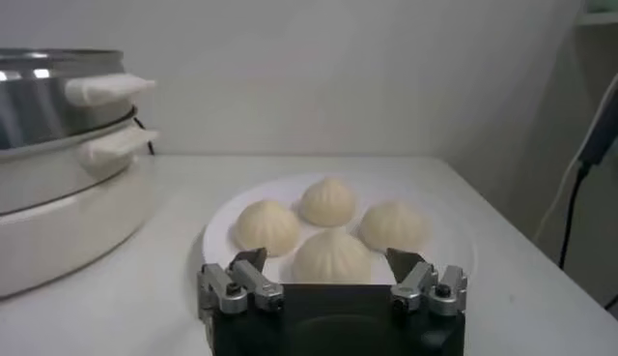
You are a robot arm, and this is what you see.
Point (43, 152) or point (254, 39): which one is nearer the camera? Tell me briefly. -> The closer one is point (43, 152).
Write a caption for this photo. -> A robot gripper faces pale pleated buns on a white counter.
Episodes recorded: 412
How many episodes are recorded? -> 412 episodes
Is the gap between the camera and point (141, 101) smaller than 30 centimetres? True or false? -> false
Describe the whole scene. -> Four pale pleated buns sit on a round white plate on a white surface, with a stacked metal steamer at the left. A black gripper with silver metal parts is in the foreground at the bottom. The wall behind is plain and light, and cables hang at the right.
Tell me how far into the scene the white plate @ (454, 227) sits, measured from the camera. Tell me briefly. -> Estimated at 40.1 centimetres.
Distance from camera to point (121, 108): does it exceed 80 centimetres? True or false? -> false
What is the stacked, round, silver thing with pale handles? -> A steamer pot
